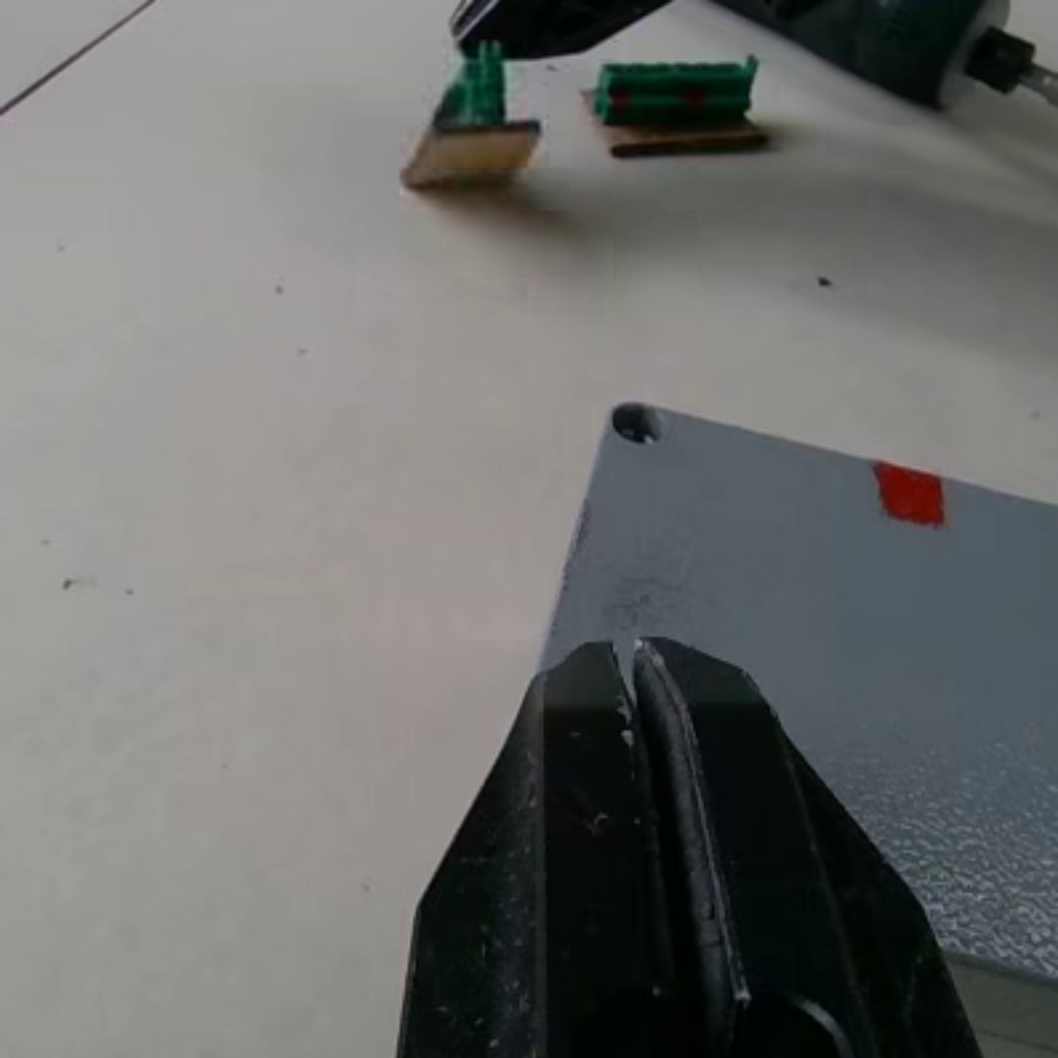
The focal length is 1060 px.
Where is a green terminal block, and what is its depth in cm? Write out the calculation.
Location: (696, 94)
Edges: (592, 99), (749, 90)
Span in pixels = sqrt((749 - 592)^2 + (99 - 90)^2) = 157 px
Actual span ≈ 4.6 cm
Depth = focal length * actual span / span in pixels = 1060 * 4.6 / 157 = 31.1 cm
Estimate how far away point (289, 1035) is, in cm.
14.6
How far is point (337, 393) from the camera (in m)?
0.222
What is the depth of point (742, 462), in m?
0.150
